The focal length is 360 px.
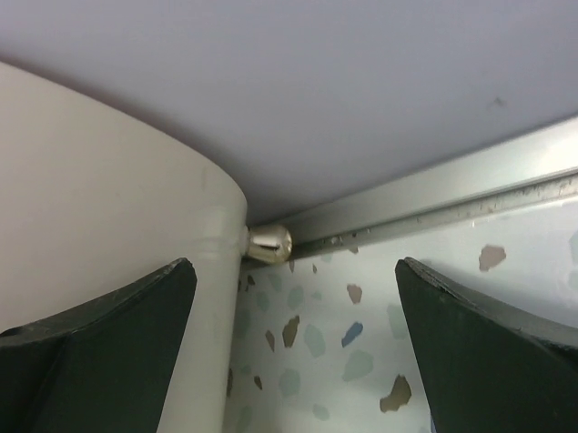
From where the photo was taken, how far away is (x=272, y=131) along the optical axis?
165mm

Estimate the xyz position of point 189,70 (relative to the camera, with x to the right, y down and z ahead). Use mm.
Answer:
(-37, -55, 135)

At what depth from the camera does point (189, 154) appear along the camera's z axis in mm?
171

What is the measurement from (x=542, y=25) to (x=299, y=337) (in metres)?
0.174

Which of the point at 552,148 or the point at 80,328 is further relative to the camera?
the point at 552,148

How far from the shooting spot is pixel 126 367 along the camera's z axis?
0.303ft

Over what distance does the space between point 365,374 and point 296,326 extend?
5.4 centimetres

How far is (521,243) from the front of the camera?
12.4cm

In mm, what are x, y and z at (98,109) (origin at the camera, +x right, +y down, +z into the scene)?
(-75, -42, 143)

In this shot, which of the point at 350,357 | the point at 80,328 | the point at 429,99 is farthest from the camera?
the point at 350,357

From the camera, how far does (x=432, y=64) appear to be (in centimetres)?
11.9

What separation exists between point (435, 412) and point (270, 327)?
0.129 metres

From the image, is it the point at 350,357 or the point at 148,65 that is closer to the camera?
the point at 148,65

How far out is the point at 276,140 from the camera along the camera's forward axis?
171 millimetres

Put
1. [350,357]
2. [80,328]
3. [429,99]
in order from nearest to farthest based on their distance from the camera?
[80,328], [429,99], [350,357]

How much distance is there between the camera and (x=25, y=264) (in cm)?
11.6

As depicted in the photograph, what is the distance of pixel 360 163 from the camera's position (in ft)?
0.596

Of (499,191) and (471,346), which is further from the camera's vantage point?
(499,191)

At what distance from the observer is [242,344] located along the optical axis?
0.800ft

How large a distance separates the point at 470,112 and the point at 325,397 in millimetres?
148

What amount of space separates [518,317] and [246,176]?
0.157 m

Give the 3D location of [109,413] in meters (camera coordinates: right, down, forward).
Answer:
(-0.043, 0.047, 0.084)

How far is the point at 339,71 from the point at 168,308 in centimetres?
10.3
